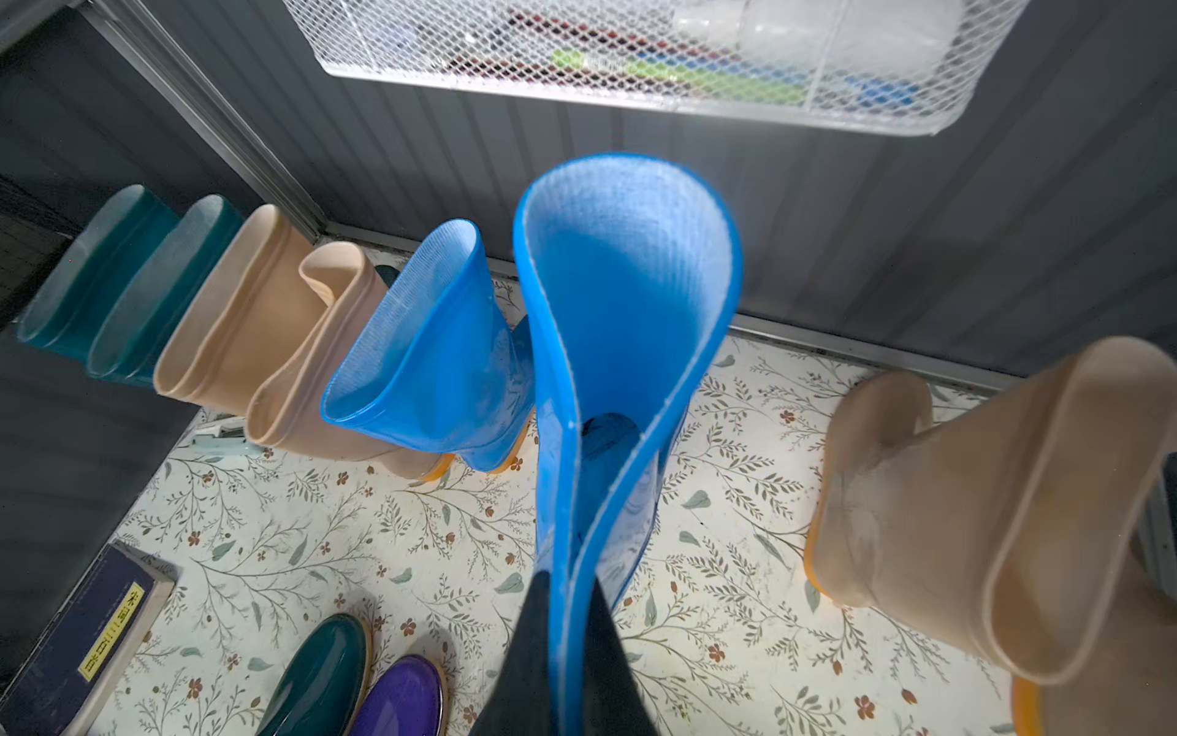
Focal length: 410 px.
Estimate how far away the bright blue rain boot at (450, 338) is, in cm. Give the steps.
Physical size: about 15.8 cm
Edges: (411, 447), (483, 249)
Size in the image = sqrt((483 - 411)^2 + (447 - 249)^2) = 211 px
Distance = focal length * physical size / size in the image = 410 * 15.8 / 211 = 30.7 cm
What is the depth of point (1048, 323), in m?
0.41
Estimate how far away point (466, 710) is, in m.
0.42
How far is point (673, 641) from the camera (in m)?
0.41
